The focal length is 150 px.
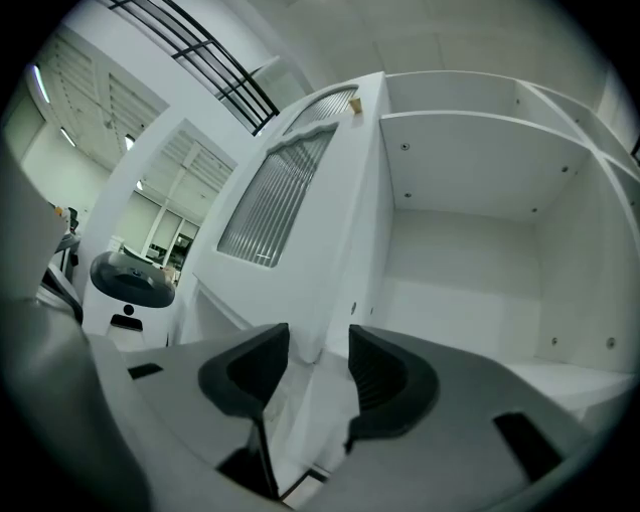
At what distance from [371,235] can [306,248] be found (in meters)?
0.10

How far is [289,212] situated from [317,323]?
125mm

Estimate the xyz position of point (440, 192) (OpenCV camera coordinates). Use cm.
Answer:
(25.2, -13.2, 25.4)

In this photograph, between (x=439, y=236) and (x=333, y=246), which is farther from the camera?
(x=439, y=236)

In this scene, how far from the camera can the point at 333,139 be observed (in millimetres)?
175

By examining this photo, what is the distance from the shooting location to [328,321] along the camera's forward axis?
112 millimetres

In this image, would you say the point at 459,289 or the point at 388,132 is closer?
the point at 388,132

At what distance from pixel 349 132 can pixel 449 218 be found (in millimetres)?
298

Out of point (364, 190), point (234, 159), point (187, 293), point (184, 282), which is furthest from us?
point (234, 159)

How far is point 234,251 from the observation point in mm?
205

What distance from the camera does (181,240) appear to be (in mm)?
4277

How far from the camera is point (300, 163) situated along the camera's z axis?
0.21m

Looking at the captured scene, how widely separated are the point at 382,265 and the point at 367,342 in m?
0.24

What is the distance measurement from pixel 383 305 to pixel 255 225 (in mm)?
290

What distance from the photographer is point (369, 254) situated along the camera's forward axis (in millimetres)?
190

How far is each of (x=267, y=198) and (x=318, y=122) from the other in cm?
17.3

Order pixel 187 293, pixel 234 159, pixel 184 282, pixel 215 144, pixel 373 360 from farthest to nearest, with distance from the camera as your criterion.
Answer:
1. pixel 234 159
2. pixel 215 144
3. pixel 184 282
4. pixel 187 293
5. pixel 373 360

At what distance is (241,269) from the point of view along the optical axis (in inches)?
6.55

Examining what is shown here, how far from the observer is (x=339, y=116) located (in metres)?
0.20

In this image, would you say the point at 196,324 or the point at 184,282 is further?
the point at 184,282

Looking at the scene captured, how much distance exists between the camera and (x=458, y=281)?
0.792ft

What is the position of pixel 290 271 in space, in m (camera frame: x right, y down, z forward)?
(-0.025, 0.013, 0.128)

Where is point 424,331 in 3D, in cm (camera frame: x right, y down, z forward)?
(20.4, 15.0, 24.7)
